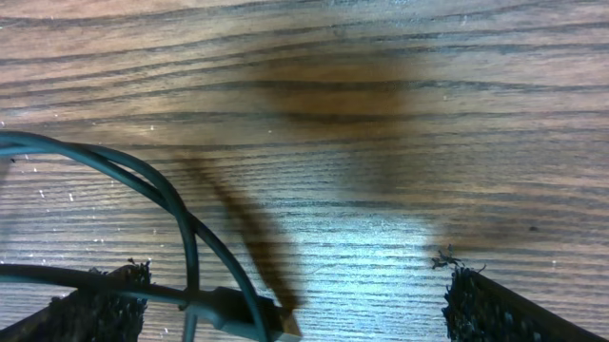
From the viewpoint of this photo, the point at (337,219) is 10.6 centimetres away.
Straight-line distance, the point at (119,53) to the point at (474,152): 11.5 centimetres.
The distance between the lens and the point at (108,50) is 9.8 centimetres.
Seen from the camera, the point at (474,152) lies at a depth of 9.3 centimetres.
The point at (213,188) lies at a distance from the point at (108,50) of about 5.6 centimetres.
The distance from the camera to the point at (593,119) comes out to 8.5 centimetres.
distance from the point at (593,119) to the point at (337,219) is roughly 7.9 centimetres
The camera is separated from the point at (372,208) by 10.3 centimetres.
